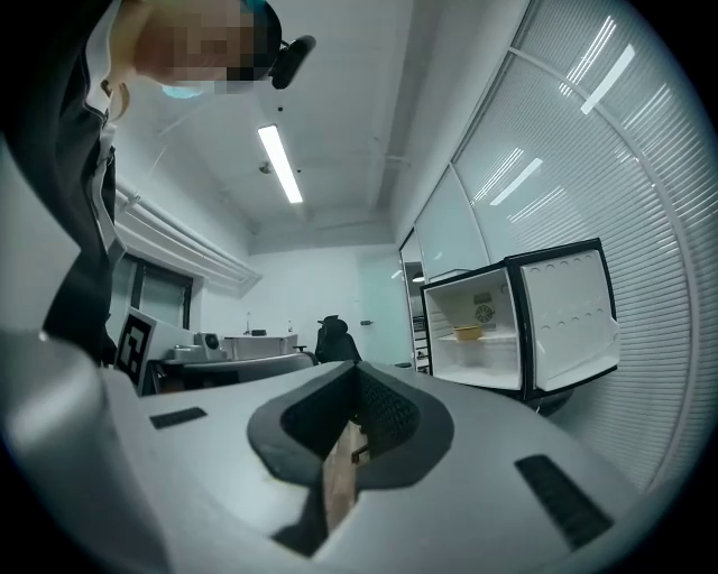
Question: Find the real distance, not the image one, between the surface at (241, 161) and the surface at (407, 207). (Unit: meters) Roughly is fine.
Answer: approx 2.69 meters

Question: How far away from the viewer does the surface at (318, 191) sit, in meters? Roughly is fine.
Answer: It's roughly 2.96 meters from the lens.

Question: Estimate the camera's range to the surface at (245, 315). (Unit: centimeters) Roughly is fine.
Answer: 284 centimeters.

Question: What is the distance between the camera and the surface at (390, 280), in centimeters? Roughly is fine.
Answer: It's 316 centimeters away.

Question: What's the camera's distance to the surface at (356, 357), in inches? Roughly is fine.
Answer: 58 inches, roughly.

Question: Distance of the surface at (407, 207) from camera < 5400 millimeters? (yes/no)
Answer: Yes.

